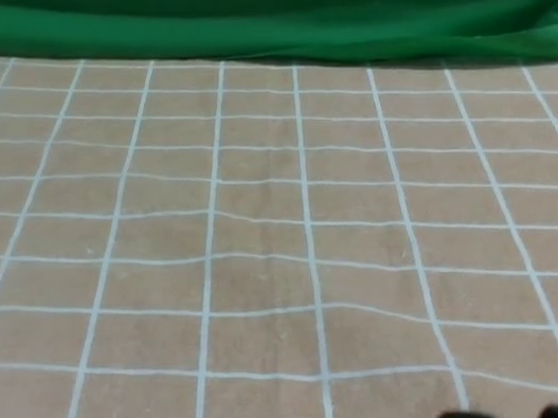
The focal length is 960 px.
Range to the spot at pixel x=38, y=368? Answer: Roughly 14.7 in
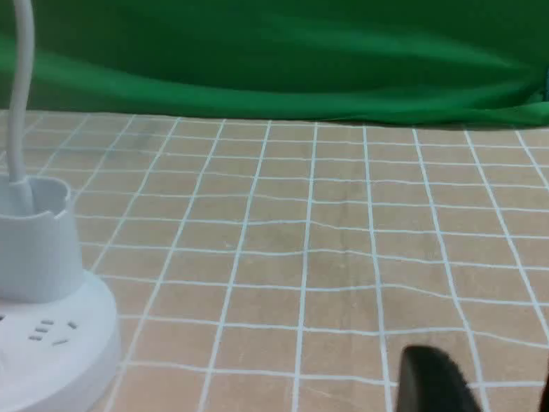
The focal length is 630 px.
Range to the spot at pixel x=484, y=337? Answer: Roughly 14.5 in
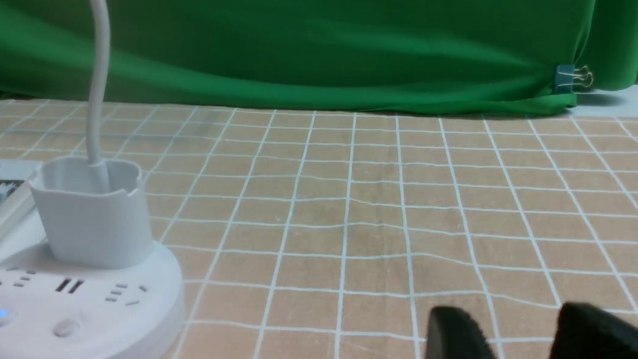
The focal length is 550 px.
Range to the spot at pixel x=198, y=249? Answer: Roughly 16.4 in
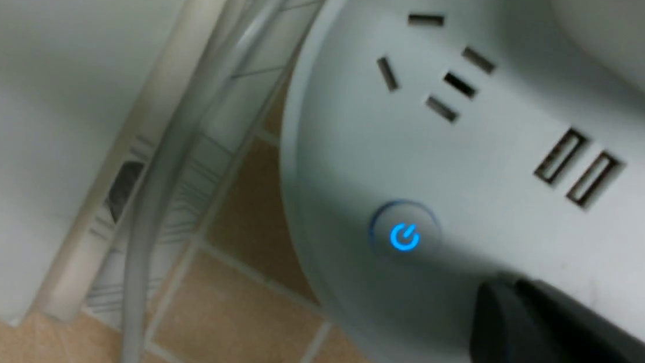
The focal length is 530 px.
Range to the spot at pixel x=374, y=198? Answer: Roughly 4.7 in
